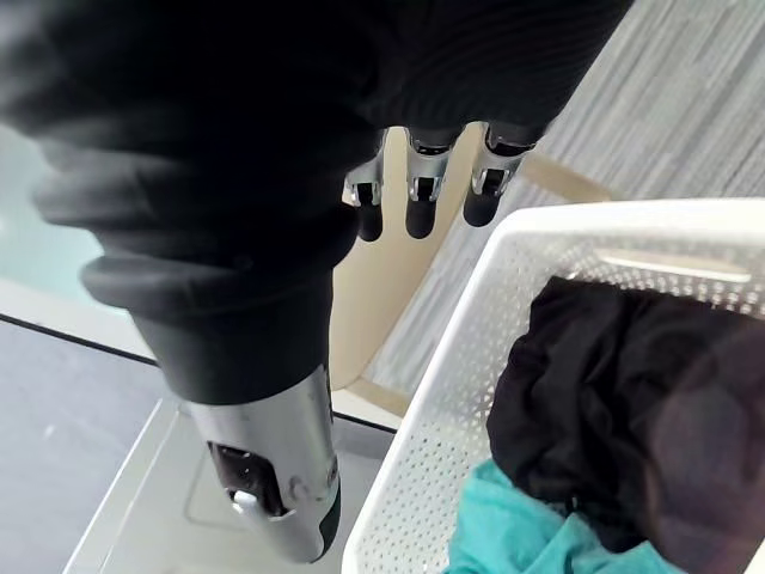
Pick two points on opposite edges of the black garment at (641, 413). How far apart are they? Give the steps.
Physical size ≈ 17.5 cm
Edges: (608, 547), (671, 297)
Apparent size = √((671 - 608)² + (547 - 297)²) = 258 px
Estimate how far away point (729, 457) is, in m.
0.164
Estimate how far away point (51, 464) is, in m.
0.591
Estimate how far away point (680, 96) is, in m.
0.783
